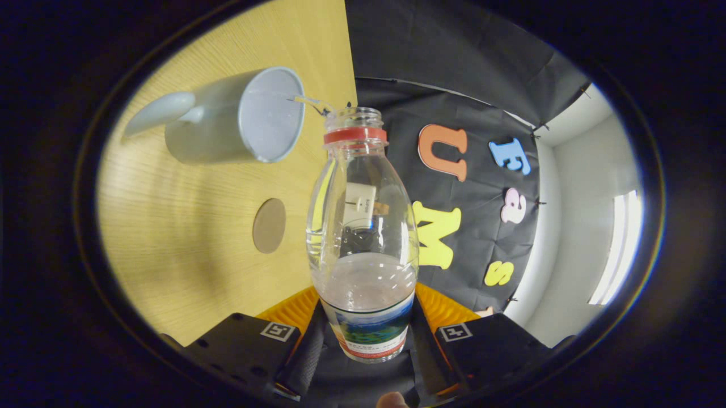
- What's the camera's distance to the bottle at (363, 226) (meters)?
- 0.086 meters
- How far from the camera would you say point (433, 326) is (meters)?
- 0.076 meters
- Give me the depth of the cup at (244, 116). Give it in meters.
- 0.069 meters
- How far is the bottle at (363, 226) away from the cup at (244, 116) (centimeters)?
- 9.2 centimeters
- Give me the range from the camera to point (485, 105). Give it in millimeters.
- 897 millimeters
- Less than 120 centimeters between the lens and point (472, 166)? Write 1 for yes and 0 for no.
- 1
